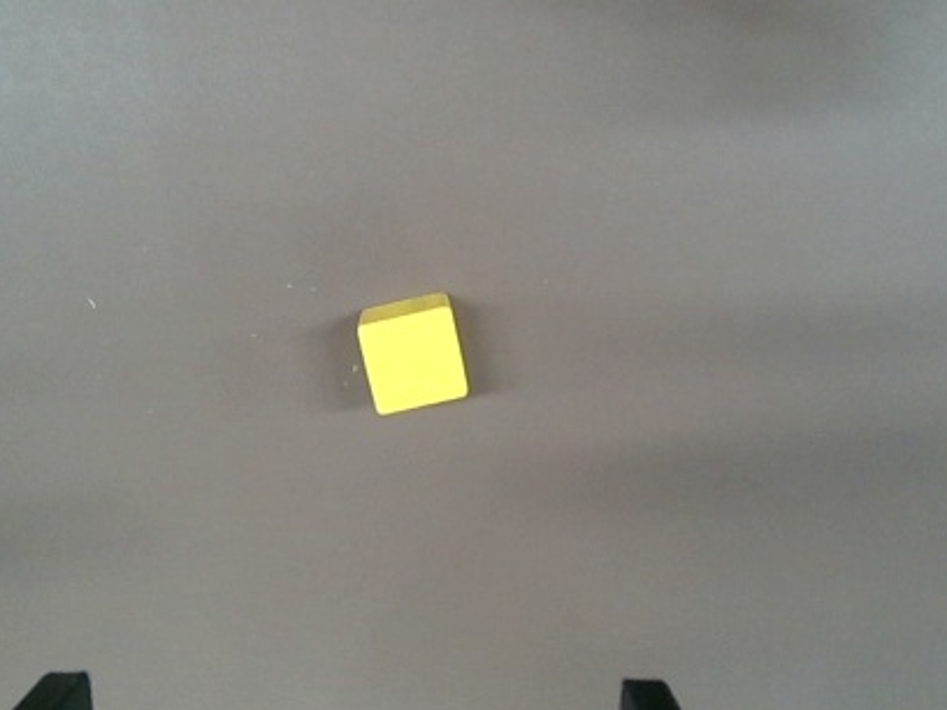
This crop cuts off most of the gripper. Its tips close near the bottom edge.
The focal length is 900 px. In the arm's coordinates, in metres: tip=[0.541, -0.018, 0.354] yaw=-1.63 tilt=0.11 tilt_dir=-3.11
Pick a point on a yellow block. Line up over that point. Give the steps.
Yellow block: pixel (409, 337)
Spot straight below the gripper: (390, 359)
Gap right in the picture ≈ 0.010 m
Gap up in the picture ≈ 0.011 m
Picture right, in the arm's axes = (cos(yaw), sin(yaw)) = (cos(-1.63), sin(-1.63)) = (-0.059, -0.998)
Picture up, in the arm's axes = (-sin(yaw), cos(yaw)) = (0.998, -0.059)
Move = gap right · picture right + gap up · picture up = 0.010 · (-0.059, -0.998) + 0.011 · (0.998, -0.059) = (0.010, -0.011) m
Target = tip + move = (0.541, -0.018) + (0.010, -0.011) = (0.551, -0.029) m
Distance to move = √(0.010² + (-0.011)²) = 0.015 m
Lined up before moving (within 0.02 m)? 0.015 < 0.02, so yes
